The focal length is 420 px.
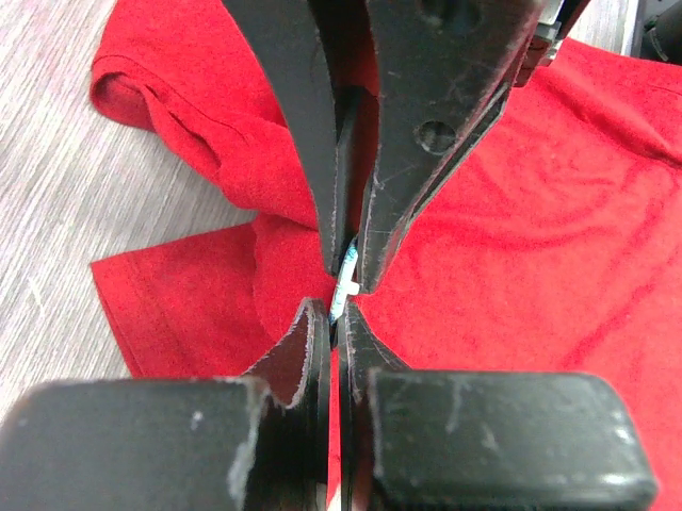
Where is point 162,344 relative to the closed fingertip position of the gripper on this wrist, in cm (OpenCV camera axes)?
(-10.6, 3.5, 10.5)

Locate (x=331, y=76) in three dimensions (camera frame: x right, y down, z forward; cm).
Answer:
(-0.2, -3.6, 8.3)

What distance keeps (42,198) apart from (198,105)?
114mm

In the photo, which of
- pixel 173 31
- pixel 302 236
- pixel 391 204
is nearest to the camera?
pixel 391 204

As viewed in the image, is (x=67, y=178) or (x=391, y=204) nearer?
(x=391, y=204)

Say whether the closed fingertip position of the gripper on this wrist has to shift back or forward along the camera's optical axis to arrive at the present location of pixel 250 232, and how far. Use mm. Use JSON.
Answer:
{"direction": "forward", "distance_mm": 131}

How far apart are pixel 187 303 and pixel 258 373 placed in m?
0.20

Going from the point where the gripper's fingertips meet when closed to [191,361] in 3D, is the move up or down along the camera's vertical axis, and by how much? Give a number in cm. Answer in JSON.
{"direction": "down", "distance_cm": 4.6}

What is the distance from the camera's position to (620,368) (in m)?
0.34

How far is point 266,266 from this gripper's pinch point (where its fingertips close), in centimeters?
11.6

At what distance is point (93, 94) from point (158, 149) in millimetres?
53

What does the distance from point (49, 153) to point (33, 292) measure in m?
0.09

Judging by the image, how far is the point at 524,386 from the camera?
0.03m

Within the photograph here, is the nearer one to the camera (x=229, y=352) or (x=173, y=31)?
(x=229, y=352)

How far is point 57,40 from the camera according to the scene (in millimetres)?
273

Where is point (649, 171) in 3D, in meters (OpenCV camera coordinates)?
(0.285, -0.080, 0.384)

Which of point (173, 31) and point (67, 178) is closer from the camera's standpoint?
point (67, 178)

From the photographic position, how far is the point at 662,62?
40.8 cm

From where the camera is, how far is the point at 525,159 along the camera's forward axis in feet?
1.16

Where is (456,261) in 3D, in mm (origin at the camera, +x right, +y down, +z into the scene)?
(87, 3, 319)

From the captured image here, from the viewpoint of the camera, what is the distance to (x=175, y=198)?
274mm

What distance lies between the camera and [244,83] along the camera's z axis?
298mm

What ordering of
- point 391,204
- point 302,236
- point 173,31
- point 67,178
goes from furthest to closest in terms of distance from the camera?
1. point 173,31
2. point 67,178
3. point 302,236
4. point 391,204

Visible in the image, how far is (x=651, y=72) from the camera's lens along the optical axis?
39.1cm

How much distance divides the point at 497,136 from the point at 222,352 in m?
0.28

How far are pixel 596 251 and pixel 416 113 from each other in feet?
1.13

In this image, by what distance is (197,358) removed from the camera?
258 mm
